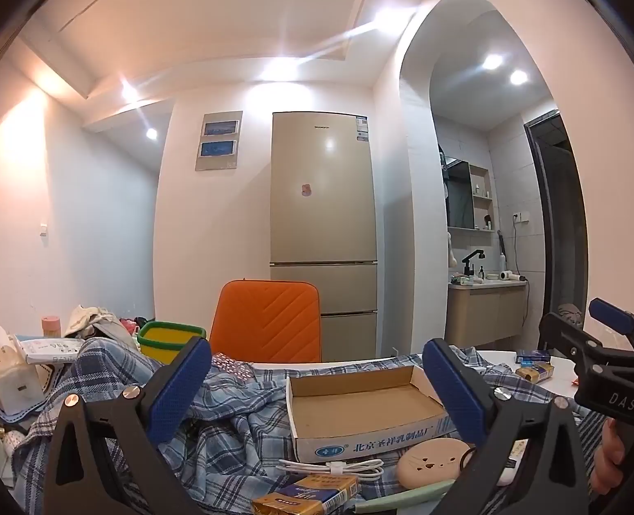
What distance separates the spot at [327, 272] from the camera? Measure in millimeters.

Its depth is about 1193 millimeters.

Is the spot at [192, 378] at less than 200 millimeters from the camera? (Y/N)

Y

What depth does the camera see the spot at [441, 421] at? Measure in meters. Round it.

Around 0.23 meters.

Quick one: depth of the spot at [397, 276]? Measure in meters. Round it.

About 1.56 meters from the camera.

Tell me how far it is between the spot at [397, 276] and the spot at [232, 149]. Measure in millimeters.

My estimate is 1464 millimeters.

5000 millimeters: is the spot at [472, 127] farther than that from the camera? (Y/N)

N

